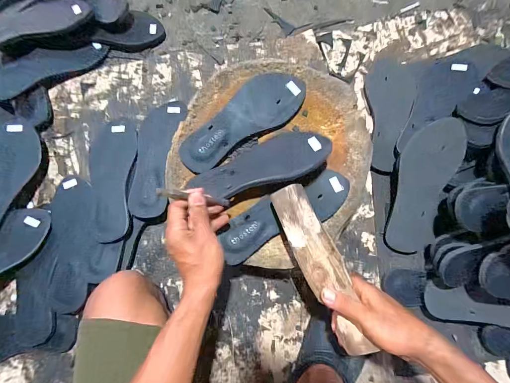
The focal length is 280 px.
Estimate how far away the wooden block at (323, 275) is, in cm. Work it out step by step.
Edges: (283, 187), (367, 354)
Real size ≈ 26.3 cm
Size in pixels = √((367 - 283)² + (354 - 187)²) = 187 px
Depth = focal length × real size / size in pixels = 280 × 26.3 / 187 = 39.4 cm
